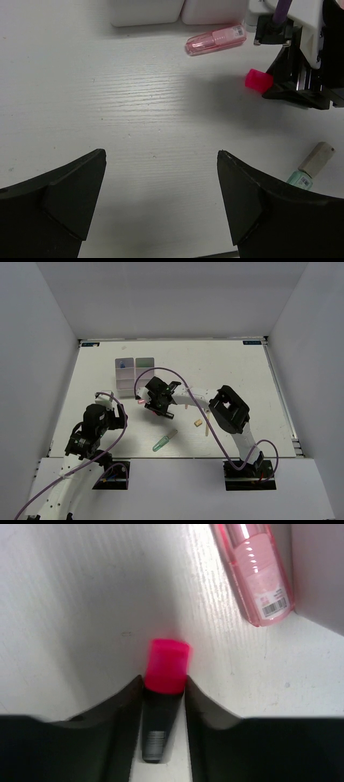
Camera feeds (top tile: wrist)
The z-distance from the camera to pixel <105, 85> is 11 in.
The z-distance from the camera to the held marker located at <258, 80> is 11 in.
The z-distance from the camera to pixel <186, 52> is 11 in.
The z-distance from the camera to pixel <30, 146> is 10 in.
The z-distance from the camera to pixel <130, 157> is 11 in.
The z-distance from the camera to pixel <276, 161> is 12 in.
